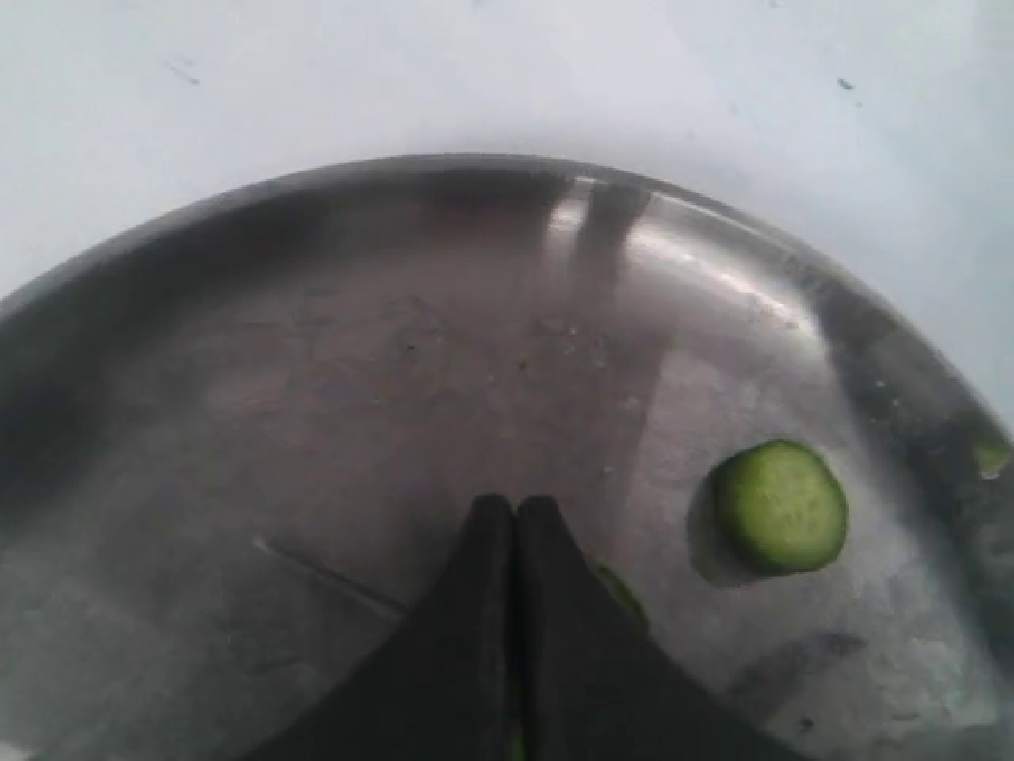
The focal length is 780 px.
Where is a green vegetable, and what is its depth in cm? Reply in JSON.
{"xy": [780, 500], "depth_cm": 15.9}
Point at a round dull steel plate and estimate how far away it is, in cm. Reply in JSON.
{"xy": [262, 397], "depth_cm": 14.4}
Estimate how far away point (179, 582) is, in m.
0.131
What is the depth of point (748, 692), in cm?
15.4
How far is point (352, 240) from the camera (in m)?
0.156
